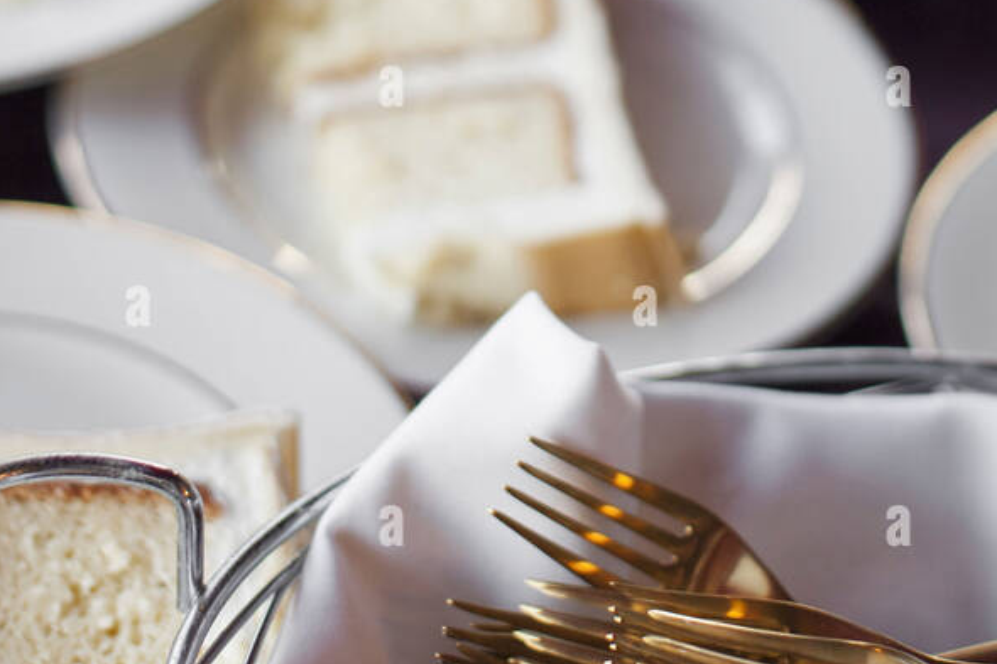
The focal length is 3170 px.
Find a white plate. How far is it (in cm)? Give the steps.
Pixel: (690, 85)
Opposite edges: (61, 98), (915, 141)
Apparent span = √((915 - 61)² + (141 - 98)²) = 855 px
Physical span ≈ 18.0 cm
Distance from the camera = focal length · physical span / apparent span = 3170 · 18.0 / 855 = 66.7 cm
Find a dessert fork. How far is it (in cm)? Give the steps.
Pixel: (666, 533)
Opposite edges: (507, 487), (788, 593)
Apparent span = √((788 - 507)² + (593 - 487)²) = 300 px
Physical span ≈ 4.8 cm
Distance from the camera = focal length · physical span / apparent span = 3170 · 4.8 / 300 = 50.7 cm
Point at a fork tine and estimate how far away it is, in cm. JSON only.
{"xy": [740, 663], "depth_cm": 48.5}
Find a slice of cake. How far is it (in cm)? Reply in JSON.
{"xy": [468, 122], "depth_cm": 66.5}
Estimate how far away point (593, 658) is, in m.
0.488
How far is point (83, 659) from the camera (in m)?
0.528
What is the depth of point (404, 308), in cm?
62.1
